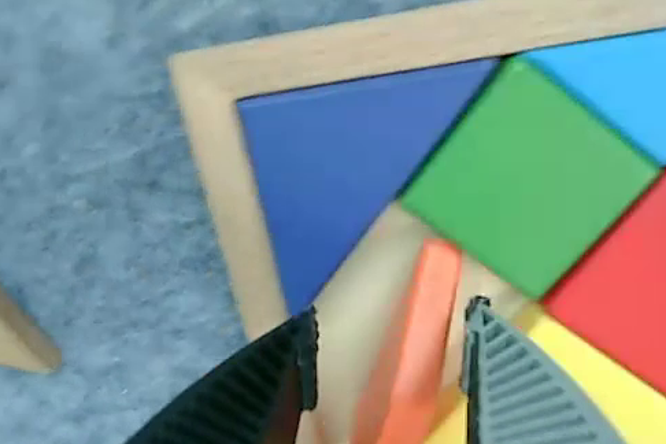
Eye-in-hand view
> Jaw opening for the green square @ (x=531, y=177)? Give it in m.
0.035 m
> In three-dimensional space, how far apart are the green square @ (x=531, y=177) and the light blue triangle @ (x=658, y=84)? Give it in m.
0.027 m
